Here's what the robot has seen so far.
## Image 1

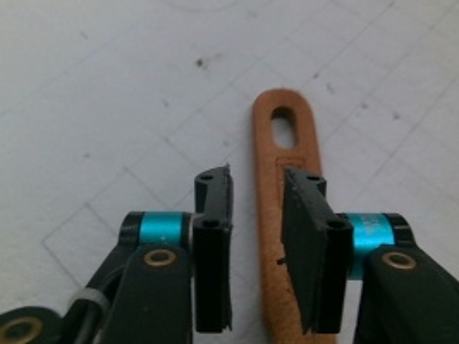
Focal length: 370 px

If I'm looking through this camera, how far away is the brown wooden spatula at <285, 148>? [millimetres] 143
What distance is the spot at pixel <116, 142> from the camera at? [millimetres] 149
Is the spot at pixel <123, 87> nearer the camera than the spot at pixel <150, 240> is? no
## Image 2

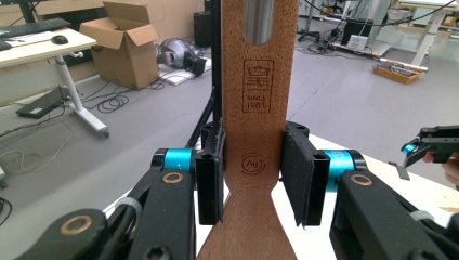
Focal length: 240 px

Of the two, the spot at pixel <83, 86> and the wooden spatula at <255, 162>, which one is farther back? spot at pixel <83, 86>
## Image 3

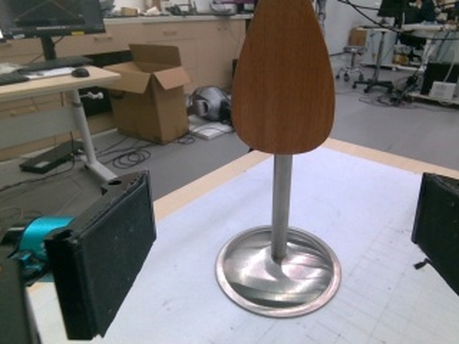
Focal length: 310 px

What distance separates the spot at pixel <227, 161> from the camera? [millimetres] 2114
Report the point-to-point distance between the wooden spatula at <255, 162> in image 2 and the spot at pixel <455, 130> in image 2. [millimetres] 387
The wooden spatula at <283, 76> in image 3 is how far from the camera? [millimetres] 215
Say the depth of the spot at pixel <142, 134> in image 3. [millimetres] 2522
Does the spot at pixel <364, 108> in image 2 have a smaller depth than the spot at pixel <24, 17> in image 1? no
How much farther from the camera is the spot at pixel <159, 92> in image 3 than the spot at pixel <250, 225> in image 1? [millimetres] 2123
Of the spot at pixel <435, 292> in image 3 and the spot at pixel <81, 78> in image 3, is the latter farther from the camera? yes
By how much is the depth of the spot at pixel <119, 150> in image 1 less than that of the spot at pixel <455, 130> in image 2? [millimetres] 180
